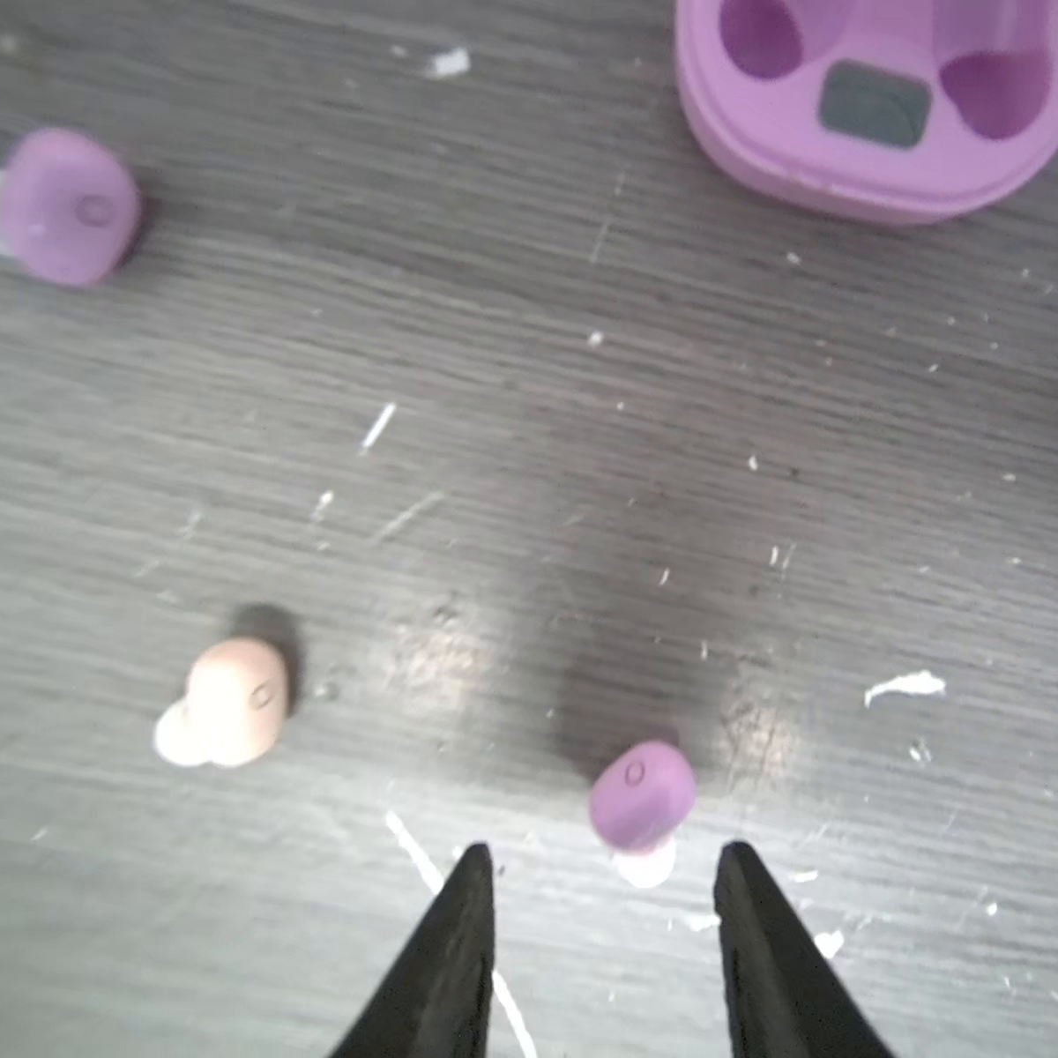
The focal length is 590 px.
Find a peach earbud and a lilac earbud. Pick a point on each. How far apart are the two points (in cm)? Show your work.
Peach earbud: pixel (222, 725), depth: about 10.6 cm
Lilac earbud: pixel (52, 211), depth: about 9.1 cm
Gap across the image: about 8.0 cm
Depth gap = 10.6 - 9.1 = 1.5 cm
Total distance = sqrt(gap across the image^2 + depth gap^2) = sqrt(8.0^2 + 1.5^2) = 8.1 cm
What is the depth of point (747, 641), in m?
0.117
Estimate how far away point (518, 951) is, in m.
0.131
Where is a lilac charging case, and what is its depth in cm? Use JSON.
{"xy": [887, 112], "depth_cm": 8.3}
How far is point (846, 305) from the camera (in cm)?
10.5
